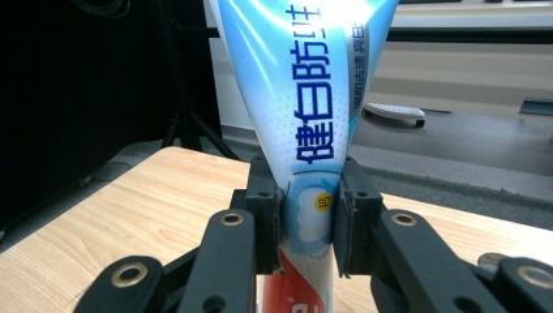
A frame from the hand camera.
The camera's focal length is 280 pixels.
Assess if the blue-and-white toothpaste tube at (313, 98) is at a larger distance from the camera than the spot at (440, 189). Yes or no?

No.

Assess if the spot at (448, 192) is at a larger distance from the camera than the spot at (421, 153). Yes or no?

No.

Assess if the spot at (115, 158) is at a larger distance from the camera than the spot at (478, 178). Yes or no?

Yes.

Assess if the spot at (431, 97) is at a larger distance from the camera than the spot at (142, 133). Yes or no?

No.

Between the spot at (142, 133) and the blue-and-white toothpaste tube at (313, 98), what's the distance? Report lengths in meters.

1.71

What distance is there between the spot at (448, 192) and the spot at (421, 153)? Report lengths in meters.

0.35

